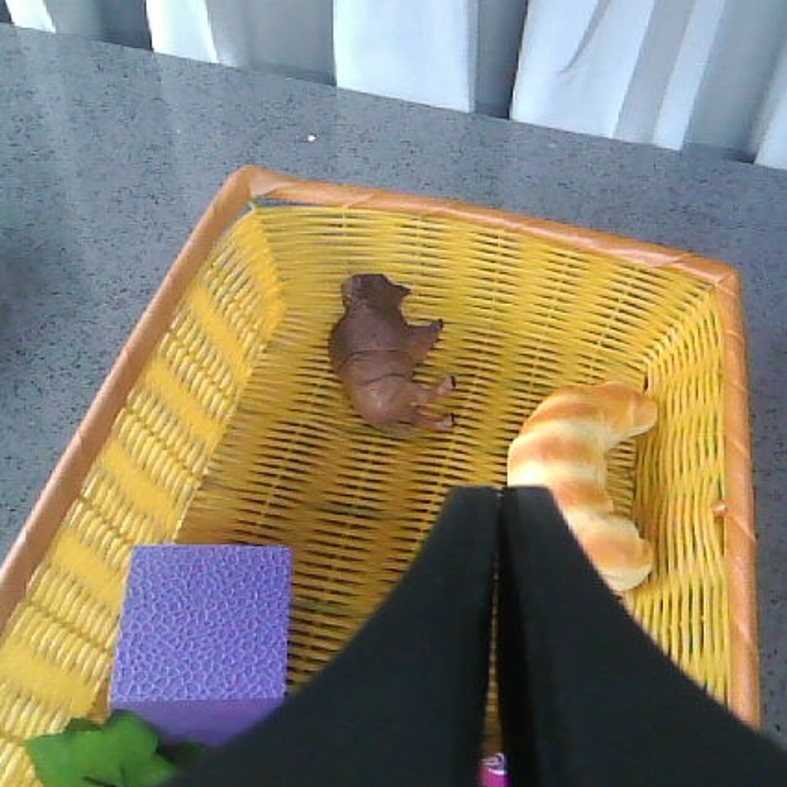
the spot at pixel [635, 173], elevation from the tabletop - 0.000 metres
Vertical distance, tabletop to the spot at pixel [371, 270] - 0.035 metres
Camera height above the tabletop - 0.418 metres
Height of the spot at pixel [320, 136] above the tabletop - 0.000 metres
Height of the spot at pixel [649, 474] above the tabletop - 0.018 metres
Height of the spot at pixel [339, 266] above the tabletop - 0.035 metres
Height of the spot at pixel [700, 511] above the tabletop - 0.050 metres
